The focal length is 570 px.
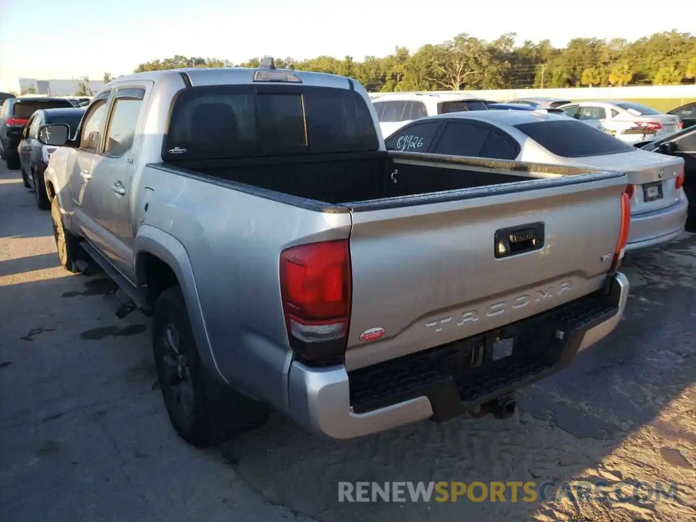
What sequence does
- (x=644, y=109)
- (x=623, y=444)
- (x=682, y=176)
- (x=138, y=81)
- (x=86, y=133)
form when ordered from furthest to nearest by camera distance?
1. (x=644, y=109)
2. (x=682, y=176)
3. (x=86, y=133)
4. (x=138, y=81)
5. (x=623, y=444)

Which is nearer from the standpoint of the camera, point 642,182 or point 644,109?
point 642,182

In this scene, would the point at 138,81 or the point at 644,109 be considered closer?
the point at 138,81

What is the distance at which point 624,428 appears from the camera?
3.48m

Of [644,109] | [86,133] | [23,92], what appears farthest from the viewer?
[23,92]

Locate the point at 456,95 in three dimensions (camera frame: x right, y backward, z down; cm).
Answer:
(217, -1139, -331)

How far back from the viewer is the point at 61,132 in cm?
518

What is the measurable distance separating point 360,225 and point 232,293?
73 cm

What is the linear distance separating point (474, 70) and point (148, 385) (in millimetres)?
71109

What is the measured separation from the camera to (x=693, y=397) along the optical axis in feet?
12.6

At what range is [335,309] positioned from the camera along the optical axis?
215 cm

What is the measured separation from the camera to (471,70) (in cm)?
6925

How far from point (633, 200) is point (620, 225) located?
294 cm

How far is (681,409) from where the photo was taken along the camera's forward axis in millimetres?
3695

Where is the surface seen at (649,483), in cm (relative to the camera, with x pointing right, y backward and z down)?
(158, -298, 116)

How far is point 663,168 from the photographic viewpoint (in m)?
5.81

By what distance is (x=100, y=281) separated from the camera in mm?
6328

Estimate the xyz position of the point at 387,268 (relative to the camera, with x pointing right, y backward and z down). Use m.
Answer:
(0.15, -2.21, 0.03)

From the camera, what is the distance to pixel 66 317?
5258 mm

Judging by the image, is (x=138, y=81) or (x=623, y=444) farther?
(x=138, y=81)

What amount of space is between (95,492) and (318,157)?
8.45 ft

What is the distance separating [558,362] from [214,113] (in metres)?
2.61

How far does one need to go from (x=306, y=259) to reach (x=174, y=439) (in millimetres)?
1871
